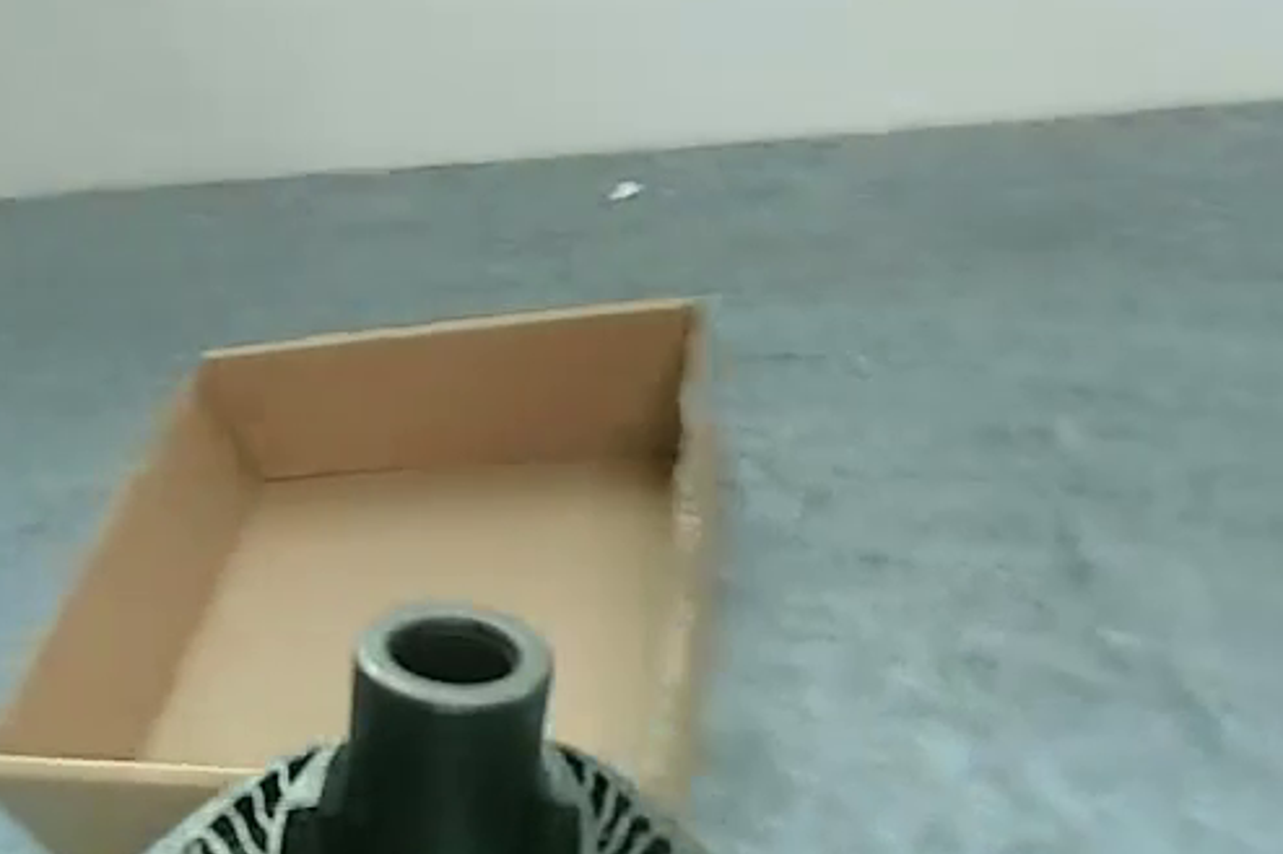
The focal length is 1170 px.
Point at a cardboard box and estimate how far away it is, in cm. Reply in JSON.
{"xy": [499, 463], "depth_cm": 36.0}
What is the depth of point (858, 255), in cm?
38.6
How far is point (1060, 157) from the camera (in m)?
0.394
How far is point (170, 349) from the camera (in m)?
0.462
